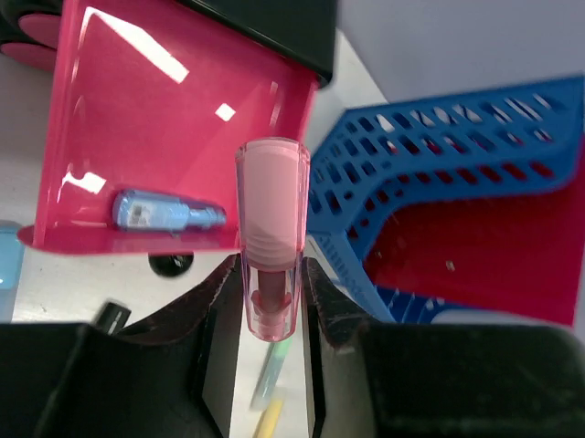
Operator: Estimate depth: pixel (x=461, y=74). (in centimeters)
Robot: About 57.1 cm
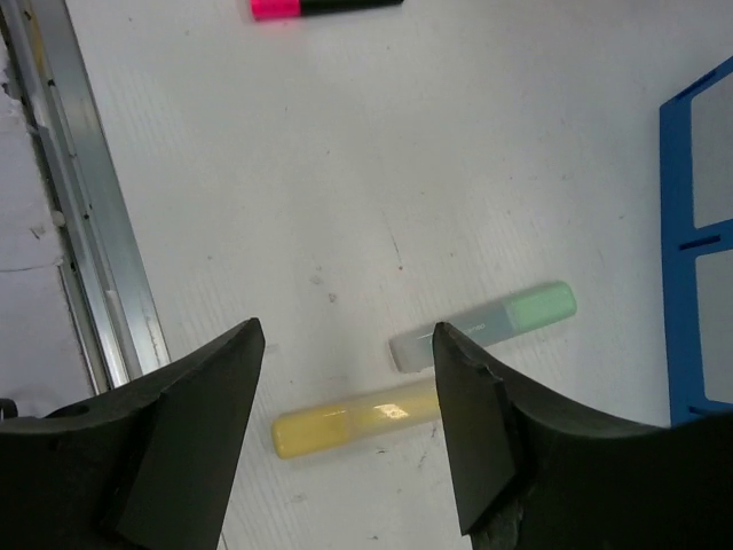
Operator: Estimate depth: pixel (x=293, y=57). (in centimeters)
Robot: About 30.2 cm
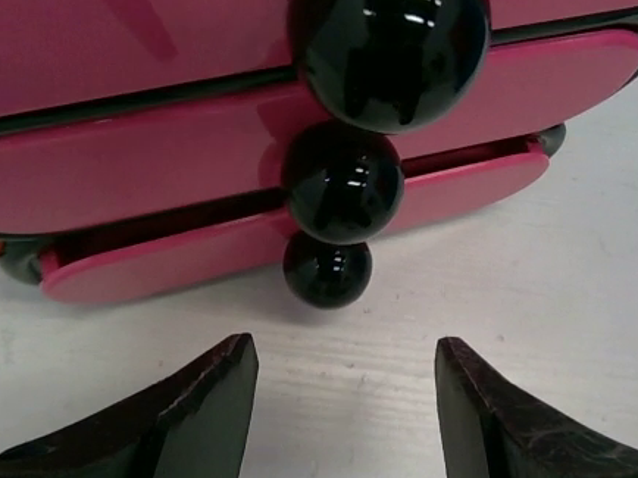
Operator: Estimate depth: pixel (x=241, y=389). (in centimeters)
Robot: About 13.5 cm
